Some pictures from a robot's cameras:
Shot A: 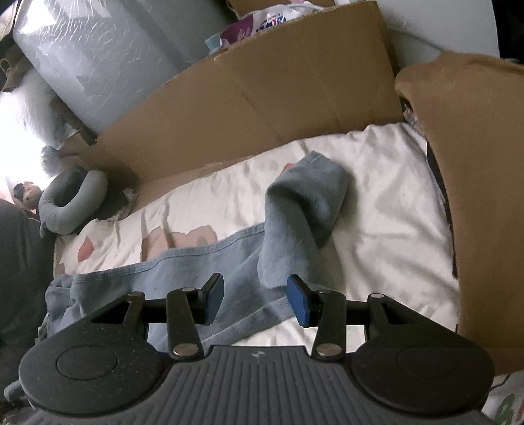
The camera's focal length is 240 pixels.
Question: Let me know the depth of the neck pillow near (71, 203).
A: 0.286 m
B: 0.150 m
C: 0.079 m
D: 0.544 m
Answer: D

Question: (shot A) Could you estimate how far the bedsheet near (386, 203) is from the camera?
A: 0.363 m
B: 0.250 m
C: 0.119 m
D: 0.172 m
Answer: B

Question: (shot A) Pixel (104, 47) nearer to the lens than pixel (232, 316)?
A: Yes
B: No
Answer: B

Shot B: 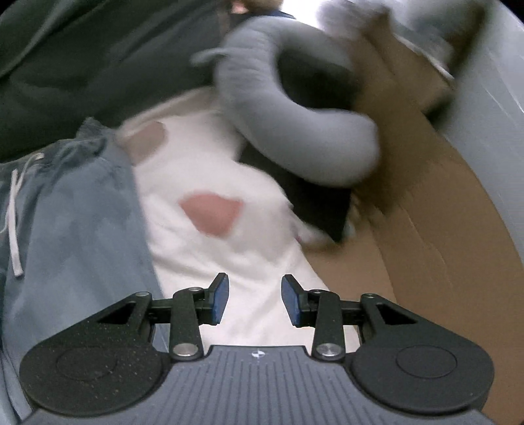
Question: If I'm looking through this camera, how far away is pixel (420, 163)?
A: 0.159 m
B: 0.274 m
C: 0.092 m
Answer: B

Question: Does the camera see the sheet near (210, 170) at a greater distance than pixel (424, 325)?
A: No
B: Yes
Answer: B

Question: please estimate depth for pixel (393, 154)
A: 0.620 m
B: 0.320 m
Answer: B

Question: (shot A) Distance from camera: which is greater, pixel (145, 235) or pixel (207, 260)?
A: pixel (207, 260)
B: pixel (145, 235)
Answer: B

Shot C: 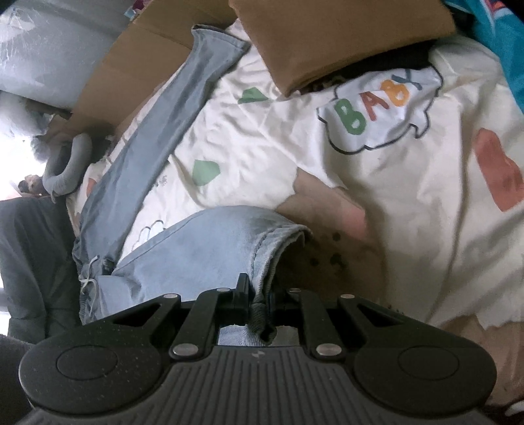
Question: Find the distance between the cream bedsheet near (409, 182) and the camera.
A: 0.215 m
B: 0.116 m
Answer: A

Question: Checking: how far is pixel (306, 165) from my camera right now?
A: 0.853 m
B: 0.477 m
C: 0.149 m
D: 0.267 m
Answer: D

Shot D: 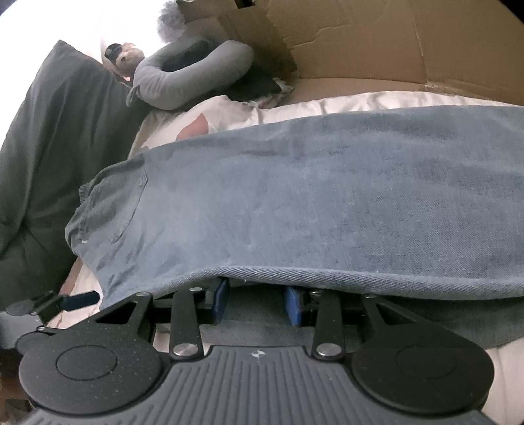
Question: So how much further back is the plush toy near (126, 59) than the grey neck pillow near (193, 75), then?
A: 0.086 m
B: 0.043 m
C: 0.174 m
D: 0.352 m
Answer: A

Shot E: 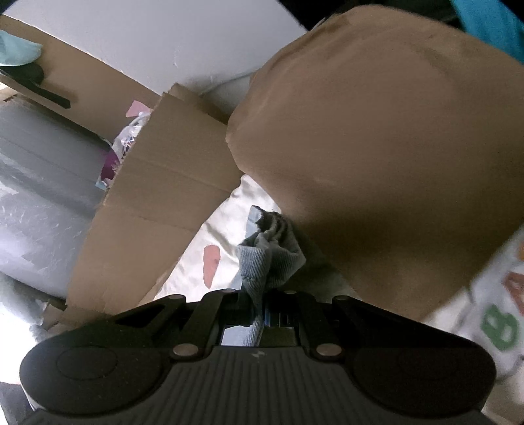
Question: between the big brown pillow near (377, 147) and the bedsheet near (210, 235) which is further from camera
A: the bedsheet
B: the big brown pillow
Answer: A

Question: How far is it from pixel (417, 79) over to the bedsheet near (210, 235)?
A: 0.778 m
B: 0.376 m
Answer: B

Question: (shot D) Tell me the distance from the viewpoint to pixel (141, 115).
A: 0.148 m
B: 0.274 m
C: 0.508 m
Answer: C

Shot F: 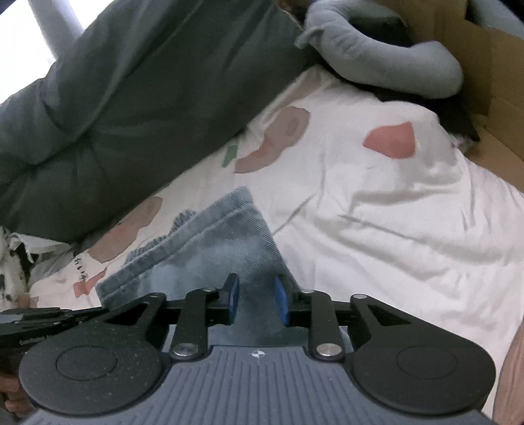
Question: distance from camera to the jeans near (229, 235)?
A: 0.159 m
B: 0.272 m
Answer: A

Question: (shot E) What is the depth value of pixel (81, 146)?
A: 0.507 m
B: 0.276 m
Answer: A

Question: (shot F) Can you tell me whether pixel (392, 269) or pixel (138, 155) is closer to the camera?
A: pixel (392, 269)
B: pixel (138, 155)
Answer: A

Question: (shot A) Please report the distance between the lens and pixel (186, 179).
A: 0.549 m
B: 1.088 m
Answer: A

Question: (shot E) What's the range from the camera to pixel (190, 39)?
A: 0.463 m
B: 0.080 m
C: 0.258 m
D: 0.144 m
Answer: C

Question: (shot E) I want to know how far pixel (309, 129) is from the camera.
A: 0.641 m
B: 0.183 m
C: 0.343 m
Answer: B

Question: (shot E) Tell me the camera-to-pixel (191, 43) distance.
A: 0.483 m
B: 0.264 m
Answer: B

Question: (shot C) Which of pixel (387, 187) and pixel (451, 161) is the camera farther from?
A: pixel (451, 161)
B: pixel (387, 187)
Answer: B

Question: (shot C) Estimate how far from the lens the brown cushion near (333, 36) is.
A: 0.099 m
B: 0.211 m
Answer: B

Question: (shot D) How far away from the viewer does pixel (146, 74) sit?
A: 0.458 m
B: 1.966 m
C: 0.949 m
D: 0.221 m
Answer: A

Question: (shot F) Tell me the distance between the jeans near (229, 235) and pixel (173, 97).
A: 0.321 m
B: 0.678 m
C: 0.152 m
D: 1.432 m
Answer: A

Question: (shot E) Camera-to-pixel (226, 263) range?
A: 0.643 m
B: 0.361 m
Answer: B

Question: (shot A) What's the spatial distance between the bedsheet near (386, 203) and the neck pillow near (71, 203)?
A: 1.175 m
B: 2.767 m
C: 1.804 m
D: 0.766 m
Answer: D

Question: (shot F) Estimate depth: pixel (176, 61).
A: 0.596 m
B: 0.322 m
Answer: B

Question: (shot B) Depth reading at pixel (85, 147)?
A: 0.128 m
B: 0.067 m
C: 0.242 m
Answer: C

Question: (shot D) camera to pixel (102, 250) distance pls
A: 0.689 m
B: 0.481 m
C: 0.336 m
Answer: C

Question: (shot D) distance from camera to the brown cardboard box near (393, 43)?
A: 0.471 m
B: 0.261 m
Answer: B

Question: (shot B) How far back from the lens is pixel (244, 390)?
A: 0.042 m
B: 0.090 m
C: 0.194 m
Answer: A

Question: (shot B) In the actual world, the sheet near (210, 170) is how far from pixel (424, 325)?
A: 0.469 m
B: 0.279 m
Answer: B

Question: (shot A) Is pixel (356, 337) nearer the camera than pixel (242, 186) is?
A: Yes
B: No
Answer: A

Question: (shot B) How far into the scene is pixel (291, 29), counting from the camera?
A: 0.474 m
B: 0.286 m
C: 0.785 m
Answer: B

